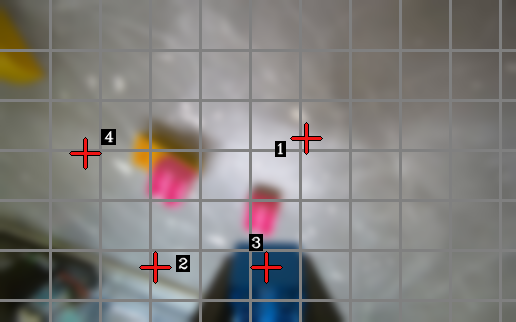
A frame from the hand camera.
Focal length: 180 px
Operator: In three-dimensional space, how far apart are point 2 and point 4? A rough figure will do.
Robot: approximately 19 cm
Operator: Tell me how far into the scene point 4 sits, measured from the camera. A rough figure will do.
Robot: approximately 22 cm
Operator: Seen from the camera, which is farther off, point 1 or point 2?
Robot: point 2
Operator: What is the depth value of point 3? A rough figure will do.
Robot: approximately 8 cm
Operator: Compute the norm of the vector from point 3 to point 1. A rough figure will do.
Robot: approximately 11 cm
